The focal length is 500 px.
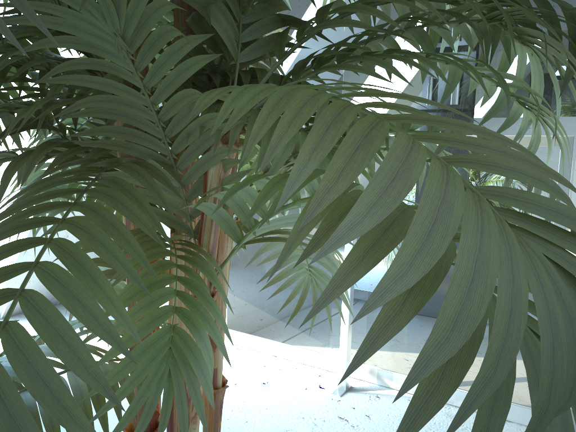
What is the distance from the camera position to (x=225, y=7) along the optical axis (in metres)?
0.48

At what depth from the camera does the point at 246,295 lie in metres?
2.04

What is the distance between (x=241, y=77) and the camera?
1.88 ft

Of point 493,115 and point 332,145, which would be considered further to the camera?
point 493,115

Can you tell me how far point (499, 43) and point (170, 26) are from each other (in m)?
1.37

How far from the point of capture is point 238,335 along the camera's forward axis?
2.07 meters

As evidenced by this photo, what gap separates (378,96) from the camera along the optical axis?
288 mm

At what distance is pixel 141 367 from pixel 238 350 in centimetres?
171

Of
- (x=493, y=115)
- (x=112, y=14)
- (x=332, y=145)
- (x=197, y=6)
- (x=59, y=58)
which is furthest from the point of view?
(x=493, y=115)

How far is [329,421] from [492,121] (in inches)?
40.3

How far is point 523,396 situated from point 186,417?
56.2 inches

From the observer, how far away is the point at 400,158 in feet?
0.68

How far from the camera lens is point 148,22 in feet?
1.25

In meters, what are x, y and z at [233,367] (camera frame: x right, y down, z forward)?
(-0.20, 0.56, 1.85)

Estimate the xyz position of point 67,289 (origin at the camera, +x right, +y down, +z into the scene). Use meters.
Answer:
(-0.15, 0.05, 0.33)

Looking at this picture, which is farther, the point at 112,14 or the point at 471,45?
the point at 471,45

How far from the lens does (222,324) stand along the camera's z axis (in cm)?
44

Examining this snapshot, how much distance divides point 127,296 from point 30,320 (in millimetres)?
100

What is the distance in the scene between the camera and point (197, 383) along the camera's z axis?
0.40m

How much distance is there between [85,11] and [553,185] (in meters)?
0.33

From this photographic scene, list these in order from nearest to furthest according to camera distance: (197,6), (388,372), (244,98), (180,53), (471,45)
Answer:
(244,98) → (180,53) → (197,6) → (471,45) → (388,372)

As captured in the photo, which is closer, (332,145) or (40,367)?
(332,145)

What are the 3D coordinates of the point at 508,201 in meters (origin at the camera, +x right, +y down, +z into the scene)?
(0.09, -0.01, 0.21)
